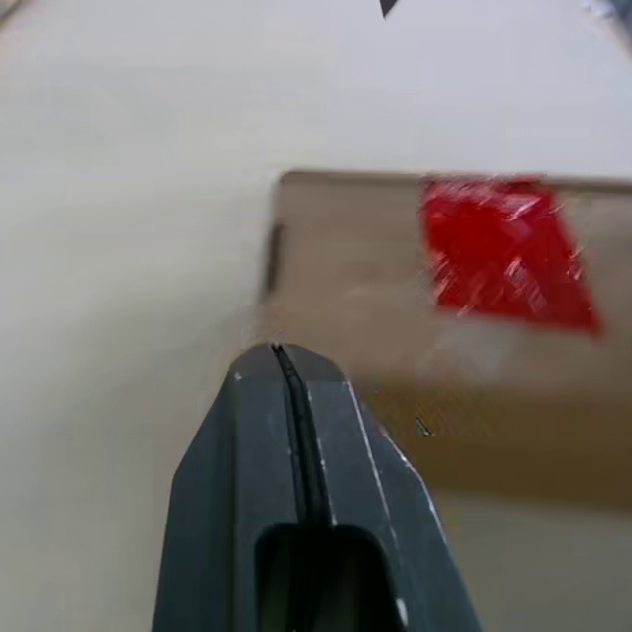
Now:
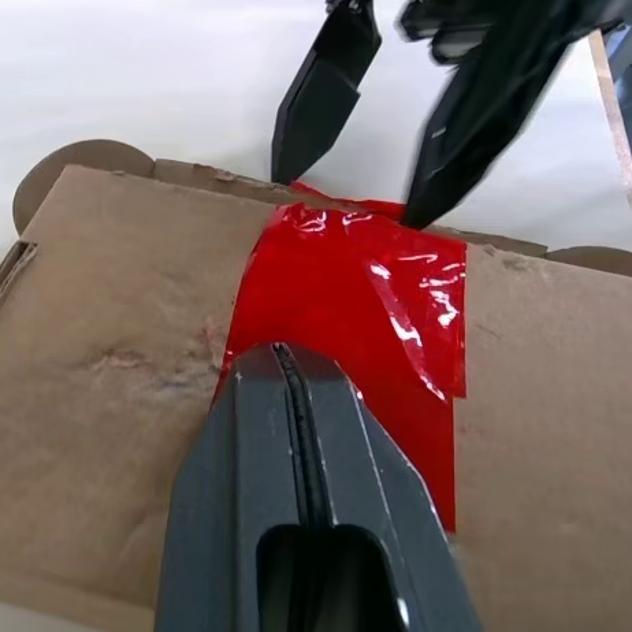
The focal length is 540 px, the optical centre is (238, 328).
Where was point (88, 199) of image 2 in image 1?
hidden
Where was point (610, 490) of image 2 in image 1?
out of view
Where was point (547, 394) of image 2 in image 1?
out of view
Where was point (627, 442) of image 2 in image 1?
out of view
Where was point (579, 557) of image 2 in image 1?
out of view
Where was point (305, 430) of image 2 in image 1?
on the gripper
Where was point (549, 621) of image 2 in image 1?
out of view
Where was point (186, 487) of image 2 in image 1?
on the gripper
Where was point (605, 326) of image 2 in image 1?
out of view
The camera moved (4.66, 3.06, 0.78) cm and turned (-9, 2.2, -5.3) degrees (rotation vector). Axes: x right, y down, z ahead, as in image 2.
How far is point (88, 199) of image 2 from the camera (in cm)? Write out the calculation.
Match in image 1: hidden, so can't triangulate
Estimated depth ≈ 12.5 cm
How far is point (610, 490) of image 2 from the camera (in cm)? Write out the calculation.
Match in image 1: out of view, so can't triangulate
Estimated depth ≈ 9.4 cm
